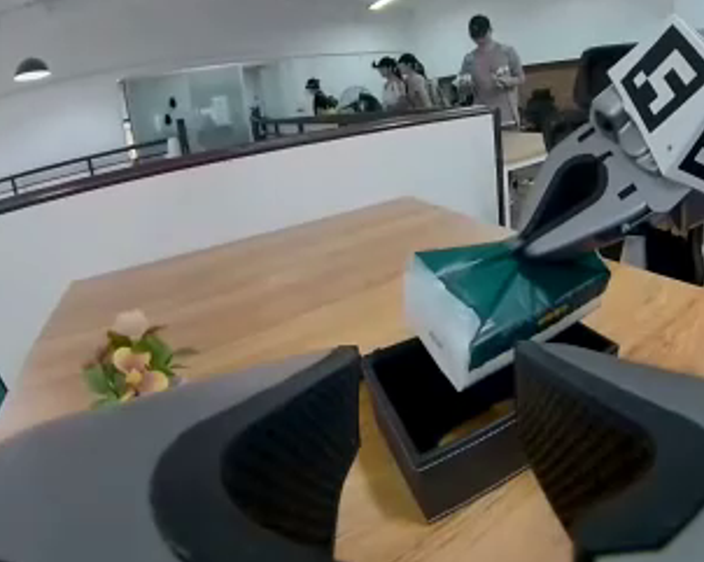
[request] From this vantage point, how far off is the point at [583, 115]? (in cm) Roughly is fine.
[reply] It's about 72 centimetres away.
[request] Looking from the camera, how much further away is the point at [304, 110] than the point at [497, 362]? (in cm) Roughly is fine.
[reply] Around 524 centimetres deeper.
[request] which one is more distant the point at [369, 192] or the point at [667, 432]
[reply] The point at [369, 192] is more distant.
